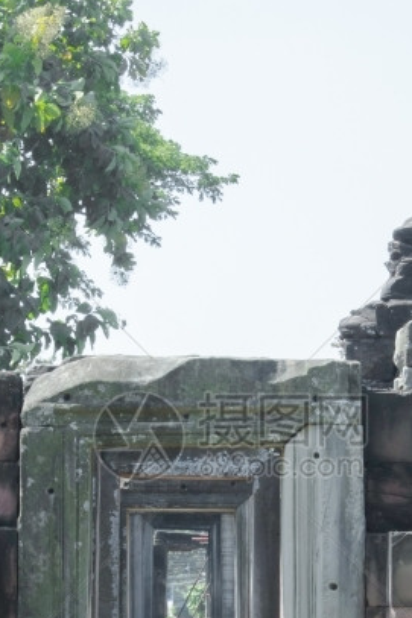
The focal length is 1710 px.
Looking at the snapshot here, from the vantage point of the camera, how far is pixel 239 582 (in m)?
12.8

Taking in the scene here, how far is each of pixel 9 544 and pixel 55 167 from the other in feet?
34.2

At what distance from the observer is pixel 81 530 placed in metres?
7.62

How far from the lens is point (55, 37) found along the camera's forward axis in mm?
17101

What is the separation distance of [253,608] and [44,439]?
4.15m

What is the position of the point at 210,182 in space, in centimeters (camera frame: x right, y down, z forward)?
(6, -162, 2220)

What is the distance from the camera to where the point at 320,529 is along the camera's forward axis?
7.64 metres

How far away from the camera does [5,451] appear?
301 inches

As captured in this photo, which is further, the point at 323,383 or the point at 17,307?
the point at 17,307

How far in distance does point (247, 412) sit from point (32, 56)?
9119mm

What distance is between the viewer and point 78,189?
59.5ft

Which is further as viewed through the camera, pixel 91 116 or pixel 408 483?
pixel 91 116

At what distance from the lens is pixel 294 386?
7744 mm

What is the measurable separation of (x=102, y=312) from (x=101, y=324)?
13 centimetres

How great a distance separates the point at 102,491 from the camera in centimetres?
1176

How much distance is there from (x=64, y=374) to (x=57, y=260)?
30.6ft

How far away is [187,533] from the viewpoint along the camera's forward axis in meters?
22.5

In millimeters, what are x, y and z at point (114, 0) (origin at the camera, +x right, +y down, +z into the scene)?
(-965, -3258, 18391)

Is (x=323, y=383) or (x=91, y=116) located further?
(x=91, y=116)

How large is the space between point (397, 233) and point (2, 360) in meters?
3.97

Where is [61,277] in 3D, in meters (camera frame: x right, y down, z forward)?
(-1.44, -0.32, 17.16)
